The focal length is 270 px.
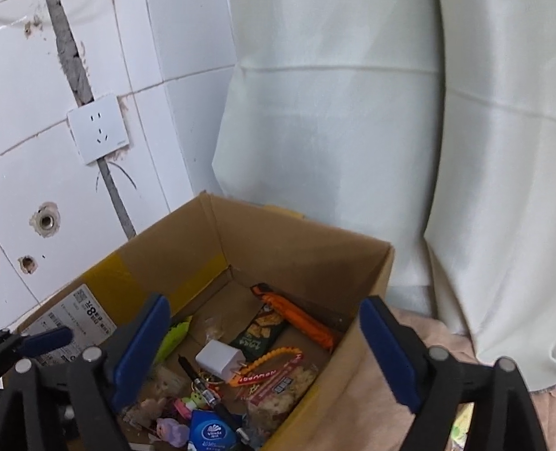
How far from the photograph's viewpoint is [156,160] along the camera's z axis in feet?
1.37

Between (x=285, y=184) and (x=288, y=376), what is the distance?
0.19 meters

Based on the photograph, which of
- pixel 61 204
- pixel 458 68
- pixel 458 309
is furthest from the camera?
pixel 61 204

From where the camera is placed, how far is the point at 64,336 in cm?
17.3

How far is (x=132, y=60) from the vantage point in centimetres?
31.8

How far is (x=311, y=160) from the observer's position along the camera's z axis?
22.7 centimetres

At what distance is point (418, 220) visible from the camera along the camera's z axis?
242mm

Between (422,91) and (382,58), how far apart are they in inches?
1.54

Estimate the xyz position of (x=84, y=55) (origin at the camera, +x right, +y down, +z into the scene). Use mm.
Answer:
(-284, -255, 271)

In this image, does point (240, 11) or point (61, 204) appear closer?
point (240, 11)

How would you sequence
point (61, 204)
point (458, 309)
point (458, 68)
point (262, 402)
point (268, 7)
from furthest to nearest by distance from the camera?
point (61, 204) > point (458, 309) > point (262, 402) > point (268, 7) > point (458, 68)

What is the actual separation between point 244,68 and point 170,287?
269 millimetres

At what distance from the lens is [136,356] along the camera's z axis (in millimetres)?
73

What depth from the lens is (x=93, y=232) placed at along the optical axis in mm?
377

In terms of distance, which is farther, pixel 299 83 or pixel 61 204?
pixel 61 204

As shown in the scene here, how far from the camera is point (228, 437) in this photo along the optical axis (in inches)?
7.99

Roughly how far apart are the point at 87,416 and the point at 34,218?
1.348 feet

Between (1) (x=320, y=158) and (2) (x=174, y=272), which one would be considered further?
(2) (x=174, y=272)

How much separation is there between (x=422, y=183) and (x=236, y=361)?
0.882ft

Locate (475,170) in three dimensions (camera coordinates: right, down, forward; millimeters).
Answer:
(148, -41, 163)

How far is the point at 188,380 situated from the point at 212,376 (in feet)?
0.10

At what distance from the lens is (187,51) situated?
11.20 inches

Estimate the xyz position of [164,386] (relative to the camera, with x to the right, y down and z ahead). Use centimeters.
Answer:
(-13.8, 20.0, 27.4)
